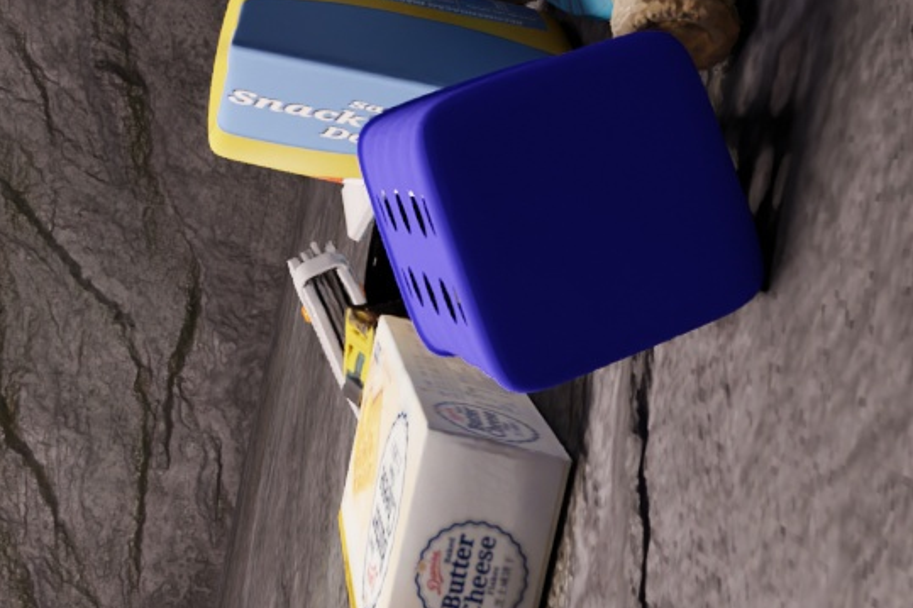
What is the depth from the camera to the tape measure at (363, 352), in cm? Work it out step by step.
Edge pixels: (406, 316), (344, 398)
Real size across the view ≈ 5.2 cm
Size in pixels = sqrt((406 - 344)^2 + (398 - 316)^2) = 103 px
Focal length ≈ 1550 px
Depth = focal length * real size / size in pixels = 1550 * 5.2 / 103 = 78.3 cm
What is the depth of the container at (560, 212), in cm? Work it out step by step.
Edge pixels: (393, 276), (730, 153)
Real size across the view ≈ 10.5 cm
Size in pixels = sqrt((730 - 393)^2 + (276 - 153)^2) = 359 px
Depth = focal length * real size / size in pixels = 1550 * 10.5 / 359 = 45.3 cm
